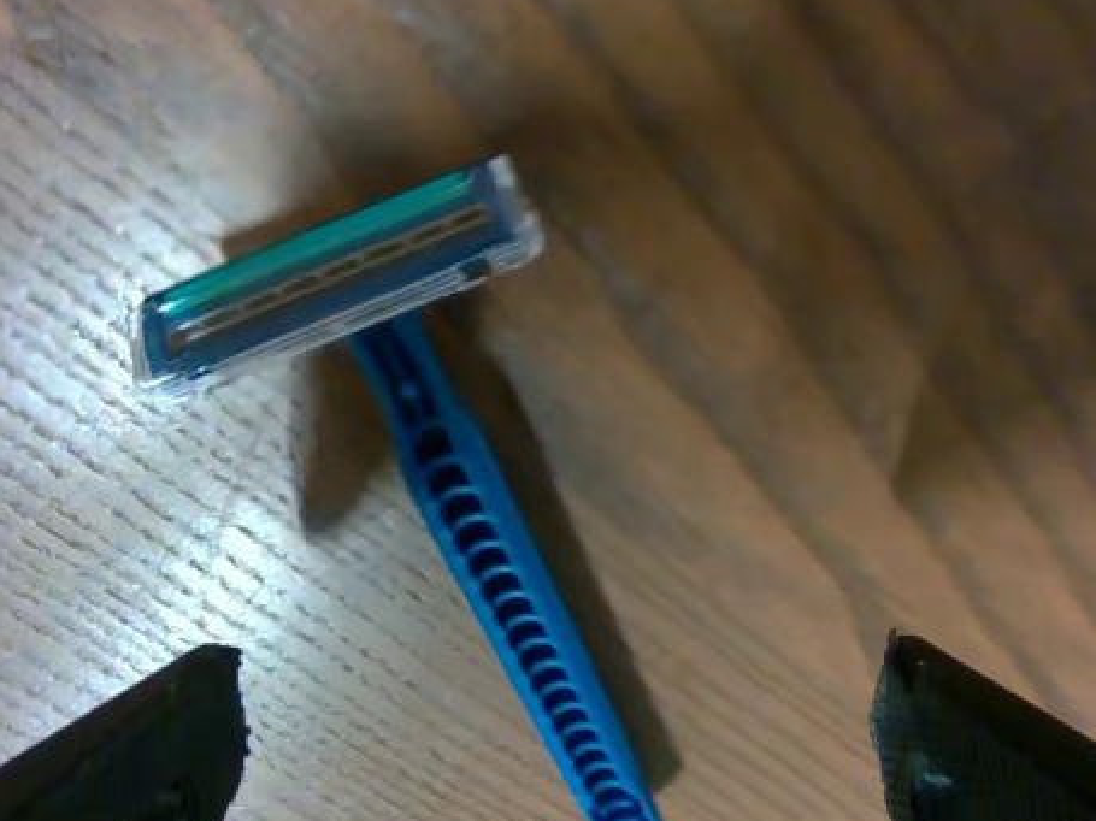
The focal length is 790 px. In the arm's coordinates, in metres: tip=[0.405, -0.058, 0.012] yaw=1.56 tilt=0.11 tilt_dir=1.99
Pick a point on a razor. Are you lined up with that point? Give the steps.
Razor: at (454, 487)
Going straight down, the gripper lands at: (525, 606)
Offset right in the image ≈ -0.009 m
Offset up in the image ≈ 0.019 m
Image right, in the arm's axes = (cos(yaw), sin(yaw)) = (cos(1.56), sin(1.56)) = (0.011, 1.000)
Image up, in the arm's axes = (-sin(yaw), cos(yaw)) = (-1.000, 0.011)
Move = offset right · image right + offset up · image up = -0.009 · (0.011, 1.000) + 0.019 · (-1.000, 0.011) = (-0.019, -0.009) m
Goal = tip + move = (0.405, -0.058) + (-0.019, -0.009) = (0.386, -0.067) m
Distance to move = √((-0.019)² + (-0.009)²) = 0.021 m
Lined up (within 0.02 m)? 0.021 ≥ 0.02, so no
